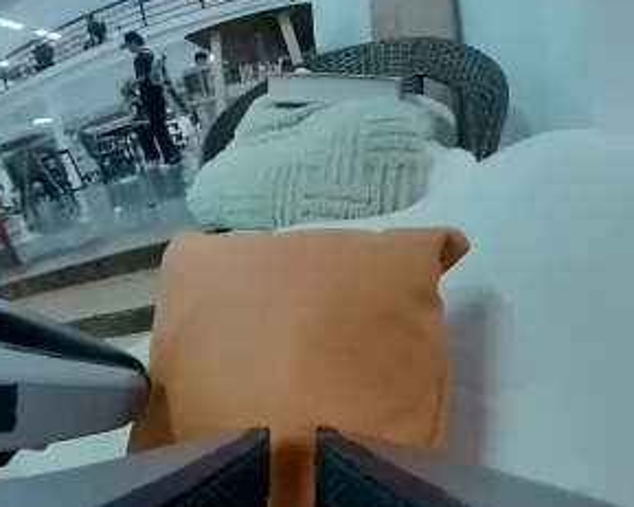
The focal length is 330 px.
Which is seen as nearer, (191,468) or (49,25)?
(191,468)

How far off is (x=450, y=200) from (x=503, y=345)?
0.117 metres

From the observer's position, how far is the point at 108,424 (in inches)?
4.09

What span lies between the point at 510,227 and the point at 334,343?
156mm

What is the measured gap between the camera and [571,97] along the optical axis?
15.63 inches

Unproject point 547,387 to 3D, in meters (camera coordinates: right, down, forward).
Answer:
(0.136, 0.077, 0.167)

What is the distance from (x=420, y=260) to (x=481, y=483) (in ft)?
0.317

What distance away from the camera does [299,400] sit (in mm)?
116

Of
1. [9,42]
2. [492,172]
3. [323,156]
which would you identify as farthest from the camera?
[9,42]

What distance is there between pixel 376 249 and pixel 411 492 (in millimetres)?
99

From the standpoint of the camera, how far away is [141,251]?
4.120 ft

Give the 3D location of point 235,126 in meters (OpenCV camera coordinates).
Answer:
(-0.168, -0.269, 0.657)

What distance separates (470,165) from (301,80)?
31.3 cm

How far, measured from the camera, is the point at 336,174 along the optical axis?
0.337 metres

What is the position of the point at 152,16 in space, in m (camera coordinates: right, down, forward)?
(-2.981, -4.478, 4.993)

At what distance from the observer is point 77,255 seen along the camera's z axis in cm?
130.8

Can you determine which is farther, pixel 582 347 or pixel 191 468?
pixel 582 347

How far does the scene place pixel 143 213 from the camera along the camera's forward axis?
1659 mm

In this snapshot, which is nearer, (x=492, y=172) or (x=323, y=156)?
(x=492, y=172)

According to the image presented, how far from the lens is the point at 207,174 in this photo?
0.480 m

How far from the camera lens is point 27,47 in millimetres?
4517

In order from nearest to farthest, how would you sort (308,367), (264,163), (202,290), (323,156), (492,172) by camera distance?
(308,367) < (202,290) < (492,172) < (323,156) < (264,163)

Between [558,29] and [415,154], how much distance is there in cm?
34.5
